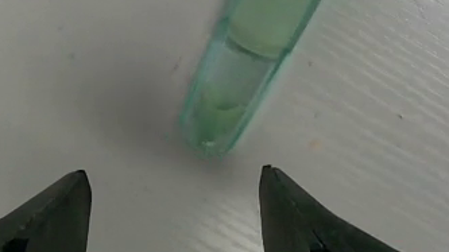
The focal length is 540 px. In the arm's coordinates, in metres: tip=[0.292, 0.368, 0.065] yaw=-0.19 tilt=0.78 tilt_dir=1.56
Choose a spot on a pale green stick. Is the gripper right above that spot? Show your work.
Pale green stick: pixel (279, 11)
Going straight down, the gripper lands at: (196, 158)
Error right in the image ≈ 0.029 m
Error up in the image ≈ 0.047 m
Image right, in the arm's axes = (cos(yaw), sin(yaw)) = (cos(-0.19), sin(-0.19)) = (0.982, -0.189)
Image up, in the arm's axes = (-sin(yaw), cos(yaw)) = (0.189, 0.982)
Move = error right × image right + error up × image up = 0.029 × (0.982, -0.189) + 0.047 × (0.189, 0.982) = (0.037, 0.041) m
Goal = tip + move = (0.292, 0.368) + (0.037, 0.041) = (0.329, 0.409) m
Distance to move = √(0.037² + 0.041²) = 0.055 m
Lined up (within 0.02 m)? 0.055 ≥ 0.02, so no
